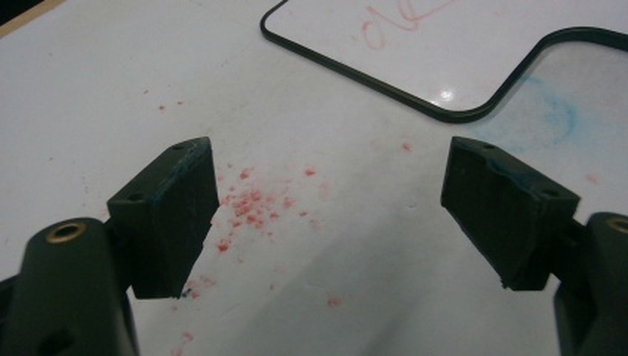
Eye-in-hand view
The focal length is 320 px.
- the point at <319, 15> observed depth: 21.0 cm.
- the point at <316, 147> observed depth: 15.8 cm.
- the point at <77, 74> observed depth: 23.7 cm.
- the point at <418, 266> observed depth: 12.0 cm.
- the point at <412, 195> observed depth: 13.5 cm.
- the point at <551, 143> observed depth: 13.4 cm.
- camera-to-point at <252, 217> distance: 14.4 cm.
